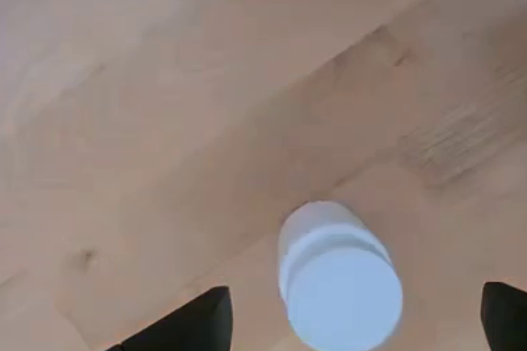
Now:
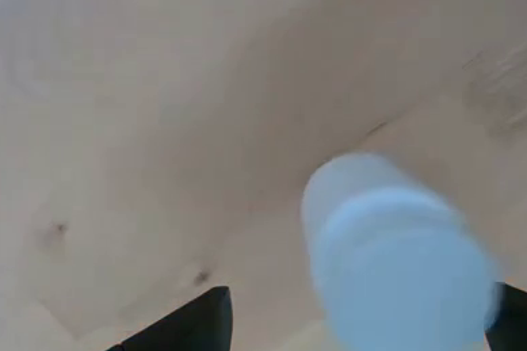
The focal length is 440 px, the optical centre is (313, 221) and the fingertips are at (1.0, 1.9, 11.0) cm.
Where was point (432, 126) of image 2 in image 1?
[381, 183]
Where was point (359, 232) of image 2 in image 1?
[310, 252]
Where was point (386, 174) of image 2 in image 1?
[341, 215]
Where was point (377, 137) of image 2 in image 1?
[339, 190]
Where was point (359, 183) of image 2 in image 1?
[319, 221]
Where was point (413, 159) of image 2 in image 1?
[367, 208]
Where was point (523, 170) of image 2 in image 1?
[452, 219]
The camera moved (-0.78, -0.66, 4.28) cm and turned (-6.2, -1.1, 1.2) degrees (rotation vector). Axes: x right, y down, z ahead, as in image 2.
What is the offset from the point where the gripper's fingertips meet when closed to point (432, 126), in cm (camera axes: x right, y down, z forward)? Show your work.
Match in image 1: (381, 183)
Lens distortion: small
With the camera's turn undone = (381, 183) rotated by (6.2, 1.1, -1.2) degrees = (389, 133)
Shift in x = 389 - 432 = -43 px
Pixels from centre = 389 - 313 = 76 px
Depth = (focal length · move right - pixels from centre · move ahead) / shift = (440 · (-0.78) - 76 · 4.28) / (-43) = (-343.2 - 325.28) / (-43) = -668.48 / (-43) = 15.5 cm
Right of the camera = (x - centre x) · depth / focal length = (432 - 313) · 15.5 / 440 = 4.2 cm
Down from the camera = (y - centre y) · depth / focal length = (126 - 221) · 15.5 / 440 = -3.3 cm
From the fingertips = (right, down, depth) - fingertips = (4.2, -3.3, 15.5) - (1.0, 1.9, 11.0) = (3.2, -5.2, 4.5) cm
Between the fingers? no
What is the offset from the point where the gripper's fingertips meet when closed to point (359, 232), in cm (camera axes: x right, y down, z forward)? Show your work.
Match in image 1: (310, 252)
Lens distortion: small
With the camera's turn undone = (310, 252) rotated by (6.2, 1.1, -1.2) degrees = (319, 204)
Shift in x = 319 - 359 = -40 px
Pixels from centre = 319 - 313 = 6 px
Depth = (focal length · move right - pixels from centre · move ahead) / shift = (440 · (-0.78) - 6 · 4.28) / (-40) = (-343.2 - 25.68) / (-40) = -368.88 / (-40) = 9.2 cm
Right of the camera = (x - centre x) · depth / focal length = (359 - 313) · 9.2 / 440 = 1.0 cm
Down from the camera = (y - centre y) · depth / focal length = (232 - 221) · 9.2 / 440 = 0.2 cm
From the fingertips = (right, down, depth) - fingertips = (1.0, 0.2, 9.2) - (1.0, 1.9, 11.0) = (0.0, -1.7, -1.8) cm
Between the fingers? no
